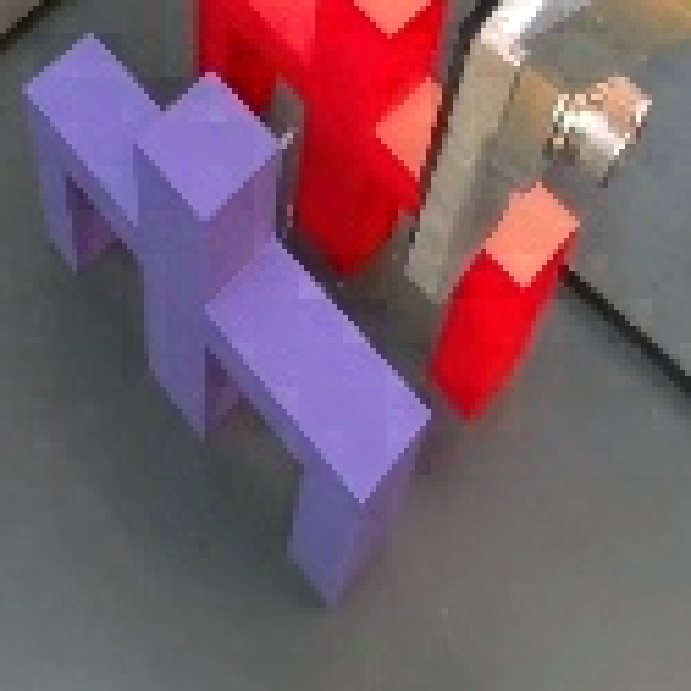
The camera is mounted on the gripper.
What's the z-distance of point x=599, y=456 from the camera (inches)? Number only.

13.2

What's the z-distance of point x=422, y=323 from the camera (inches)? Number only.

13.6

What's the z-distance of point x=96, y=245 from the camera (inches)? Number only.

13.1

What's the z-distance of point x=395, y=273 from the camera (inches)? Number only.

13.9

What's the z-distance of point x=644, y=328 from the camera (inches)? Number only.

13.7

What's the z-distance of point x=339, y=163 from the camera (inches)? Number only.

12.4

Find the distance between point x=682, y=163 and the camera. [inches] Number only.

13.4

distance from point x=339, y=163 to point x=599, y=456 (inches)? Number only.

4.8

